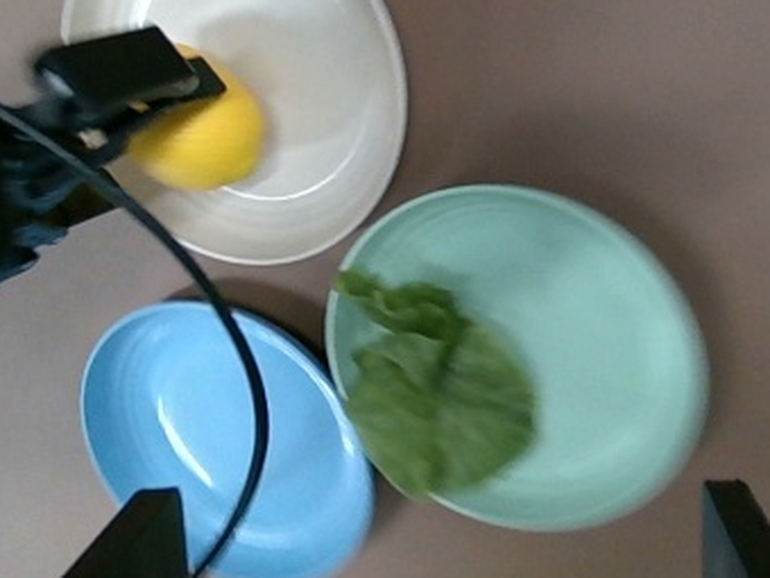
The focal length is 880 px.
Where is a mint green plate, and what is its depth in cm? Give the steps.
Location: (599, 320)
Endpoints: (476, 187), (611, 518)
Size in pixels = √((611 − 476)² + (518 − 187)²) = 357 px
Actual size ≈ 18.6 cm
Depth = focal length × actual size / size in pixels = 880 × 18.6 / 357 = 45.8 cm
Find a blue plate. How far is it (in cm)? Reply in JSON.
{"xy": [166, 393], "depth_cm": 54.7}
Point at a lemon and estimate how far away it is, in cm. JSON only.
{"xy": [200, 148], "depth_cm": 42.0}
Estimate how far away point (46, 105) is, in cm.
33.0
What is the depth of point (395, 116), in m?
0.440
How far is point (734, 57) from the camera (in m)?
0.406
